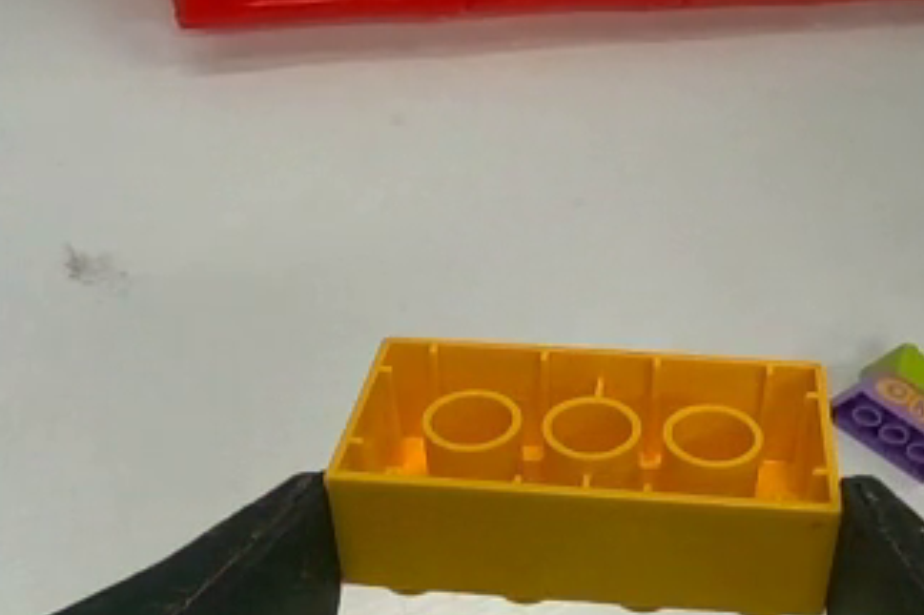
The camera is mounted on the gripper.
If the purple brick seen at (911, 430) were nudged slightly to the left from the camera's view, would the purple brick seen at (911, 430) and the yellow lego seen at (516, 473) end up further apart or closer together?
closer together
Scanning the image column by column from left to right, which do you reach first, the purple brick seen at (911, 430) or the yellow lego seen at (516, 473)?
the yellow lego
